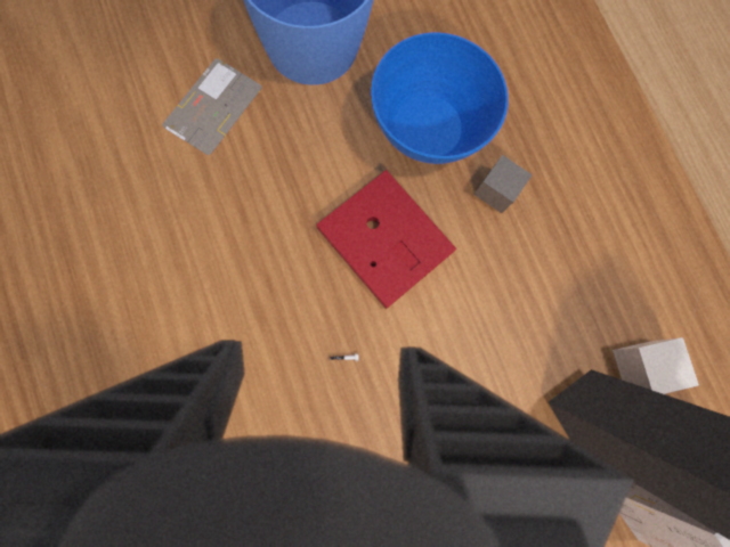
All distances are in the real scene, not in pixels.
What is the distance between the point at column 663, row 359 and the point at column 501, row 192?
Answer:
191 mm
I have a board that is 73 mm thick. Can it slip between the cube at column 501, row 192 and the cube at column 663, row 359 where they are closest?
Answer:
yes
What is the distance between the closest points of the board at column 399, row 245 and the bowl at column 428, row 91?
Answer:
20 mm
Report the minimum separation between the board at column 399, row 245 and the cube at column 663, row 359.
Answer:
167 mm
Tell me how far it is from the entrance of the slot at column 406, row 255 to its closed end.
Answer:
3 mm
